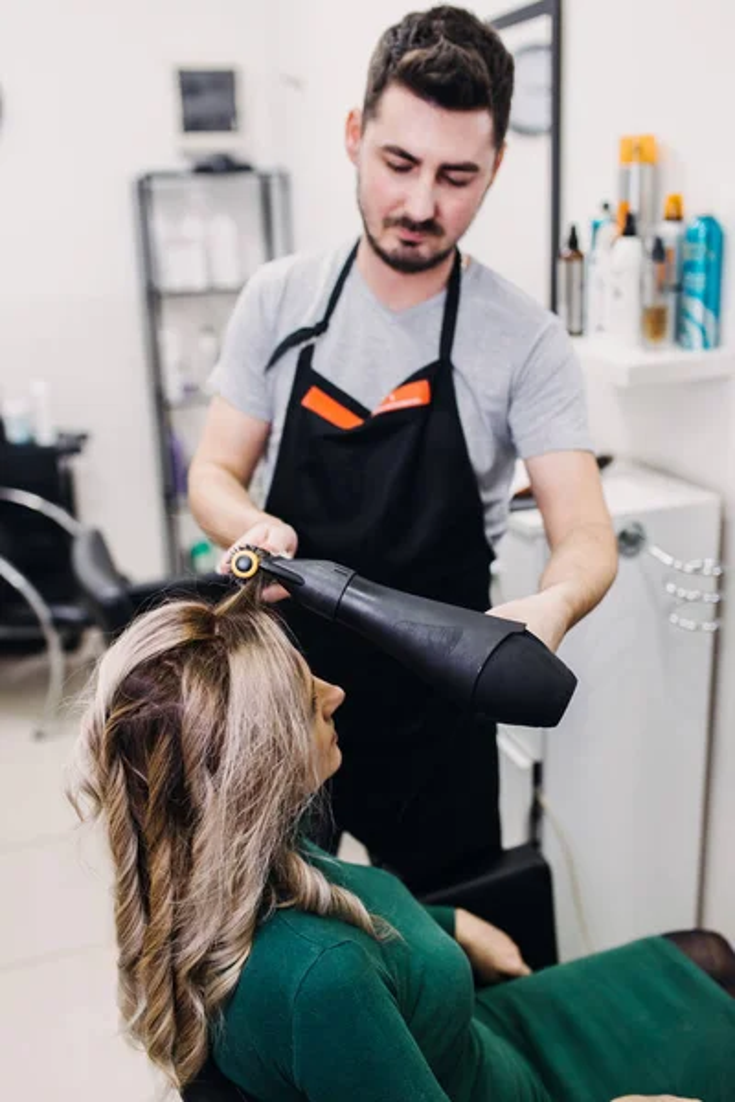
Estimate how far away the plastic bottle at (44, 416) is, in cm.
363.5
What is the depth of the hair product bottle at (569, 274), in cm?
208.8
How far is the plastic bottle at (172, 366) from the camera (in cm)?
390.8
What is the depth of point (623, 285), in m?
1.873
